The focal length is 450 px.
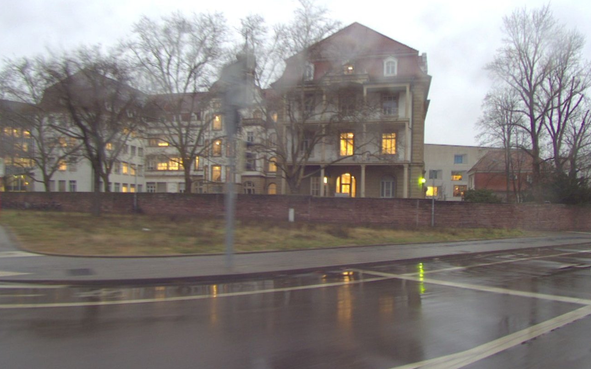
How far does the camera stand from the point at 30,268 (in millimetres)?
9904

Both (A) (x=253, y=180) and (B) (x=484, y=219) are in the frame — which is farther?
(A) (x=253, y=180)

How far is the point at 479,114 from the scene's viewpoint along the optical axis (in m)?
71.6

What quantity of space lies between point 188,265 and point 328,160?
1573 inches

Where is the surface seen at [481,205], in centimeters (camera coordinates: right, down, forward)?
(1543, 174, 3850)

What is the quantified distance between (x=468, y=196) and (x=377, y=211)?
7836mm

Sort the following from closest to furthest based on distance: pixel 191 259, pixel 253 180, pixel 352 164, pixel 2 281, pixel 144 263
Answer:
pixel 2 281
pixel 144 263
pixel 191 259
pixel 352 164
pixel 253 180

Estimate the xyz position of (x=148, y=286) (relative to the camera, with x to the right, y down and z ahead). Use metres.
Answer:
(-2.88, 1.93, 8.71)

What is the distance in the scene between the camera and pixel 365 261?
43.7 feet

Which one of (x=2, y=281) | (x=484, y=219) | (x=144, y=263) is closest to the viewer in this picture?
(x=2, y=281)

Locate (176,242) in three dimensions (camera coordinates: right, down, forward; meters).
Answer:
(-3.81, 1.80, 14.34)

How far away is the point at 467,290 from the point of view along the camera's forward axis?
9089 mm

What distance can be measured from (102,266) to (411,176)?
44.3m

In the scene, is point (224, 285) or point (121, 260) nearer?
point (224, 285)

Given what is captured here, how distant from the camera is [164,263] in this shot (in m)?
11.1

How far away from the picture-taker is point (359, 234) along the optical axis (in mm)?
20648

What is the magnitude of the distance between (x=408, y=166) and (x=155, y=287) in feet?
139

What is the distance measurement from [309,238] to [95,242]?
26.0 ft

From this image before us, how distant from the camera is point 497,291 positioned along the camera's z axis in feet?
29.9

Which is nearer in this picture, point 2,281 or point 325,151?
point 2,281

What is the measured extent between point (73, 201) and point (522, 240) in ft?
150

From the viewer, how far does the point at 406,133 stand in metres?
51.4

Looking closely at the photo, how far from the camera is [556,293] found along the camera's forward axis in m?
8.97
